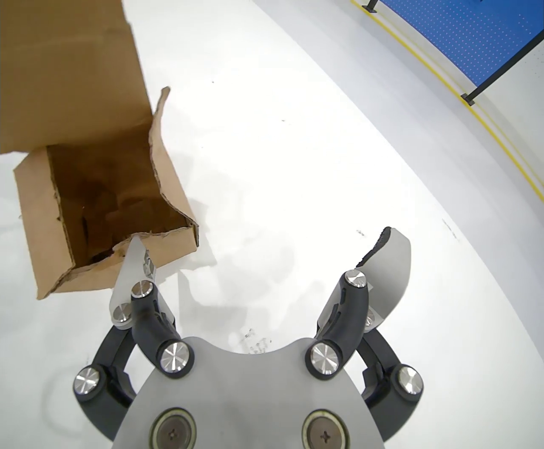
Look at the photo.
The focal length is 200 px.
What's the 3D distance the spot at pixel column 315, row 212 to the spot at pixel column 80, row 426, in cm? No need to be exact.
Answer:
27 centimeters.
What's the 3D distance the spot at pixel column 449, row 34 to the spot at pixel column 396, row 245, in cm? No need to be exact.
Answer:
284 centimeters.
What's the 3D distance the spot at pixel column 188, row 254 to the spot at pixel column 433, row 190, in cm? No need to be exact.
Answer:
162 centimeters.
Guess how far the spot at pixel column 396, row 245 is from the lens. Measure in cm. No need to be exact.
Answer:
8 centimeters.
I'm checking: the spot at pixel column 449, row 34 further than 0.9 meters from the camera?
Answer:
Yes.
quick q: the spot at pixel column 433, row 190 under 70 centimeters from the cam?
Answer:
No.
